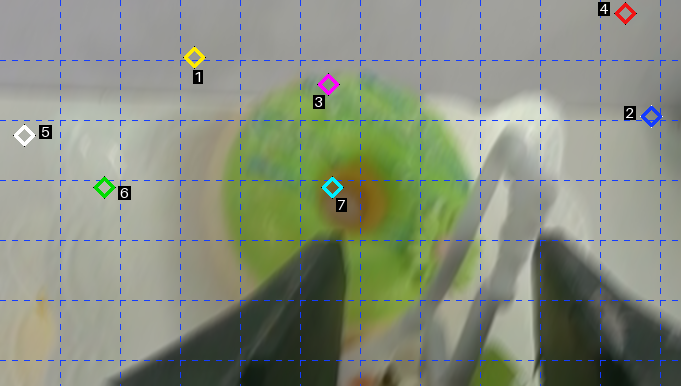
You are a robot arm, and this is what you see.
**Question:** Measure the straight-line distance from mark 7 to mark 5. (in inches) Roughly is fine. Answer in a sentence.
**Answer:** Taking depth into account, mark 7 and mark 5 are 13 inches apart.

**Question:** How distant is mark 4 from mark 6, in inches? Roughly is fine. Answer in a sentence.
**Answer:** Between mark 6 and mark 4, the distance is 15 inches.

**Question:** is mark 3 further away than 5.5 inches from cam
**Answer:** yes

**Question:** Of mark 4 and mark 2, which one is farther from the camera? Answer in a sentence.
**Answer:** Between mark 2 and mark 4, the one lying at greater depth is mark 2.

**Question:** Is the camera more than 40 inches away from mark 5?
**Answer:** no

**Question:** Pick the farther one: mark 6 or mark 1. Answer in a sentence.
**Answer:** Between mark 6 and mark 1, the one lying at greater depth is mark 1.

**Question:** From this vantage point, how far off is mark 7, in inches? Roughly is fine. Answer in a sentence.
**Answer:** The distance from the camera to mark 7 is 8 inches.

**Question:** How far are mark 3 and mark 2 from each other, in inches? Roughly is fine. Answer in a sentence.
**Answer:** Mark 3 and mark 2 are 18 inches apart.

